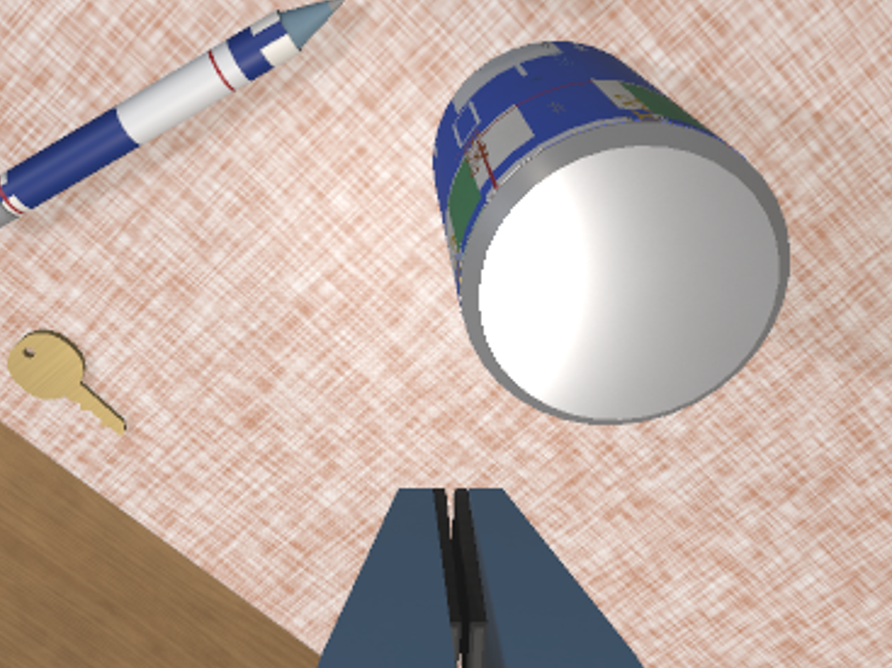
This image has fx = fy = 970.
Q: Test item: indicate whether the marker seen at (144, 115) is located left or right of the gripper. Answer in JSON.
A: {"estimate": "left"}
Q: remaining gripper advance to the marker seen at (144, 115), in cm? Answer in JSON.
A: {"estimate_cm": 18.4}
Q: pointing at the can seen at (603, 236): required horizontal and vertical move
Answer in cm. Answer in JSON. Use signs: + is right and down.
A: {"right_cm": 3.9, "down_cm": -0.8}
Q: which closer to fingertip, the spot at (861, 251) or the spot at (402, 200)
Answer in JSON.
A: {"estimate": "spot at (402, 200)"}
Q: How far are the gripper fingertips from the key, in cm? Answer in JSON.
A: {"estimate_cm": 24.5}
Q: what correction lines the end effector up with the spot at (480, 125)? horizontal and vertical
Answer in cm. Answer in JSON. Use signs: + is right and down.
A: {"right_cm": 1.7, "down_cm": -2.0}
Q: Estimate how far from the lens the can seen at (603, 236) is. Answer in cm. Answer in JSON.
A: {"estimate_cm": 20.9}
